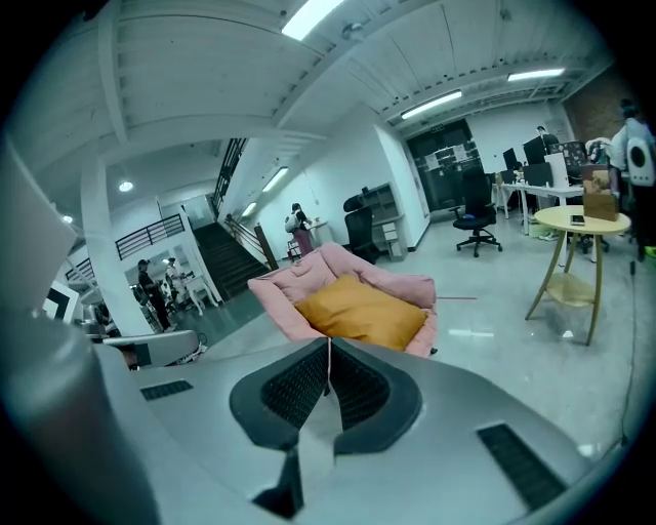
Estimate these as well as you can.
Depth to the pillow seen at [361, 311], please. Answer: About 0.61m.
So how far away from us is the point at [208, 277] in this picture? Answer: The camera is 2.64m from the point at [208, 277].
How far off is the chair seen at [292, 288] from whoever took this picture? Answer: Looks like 0.79m.
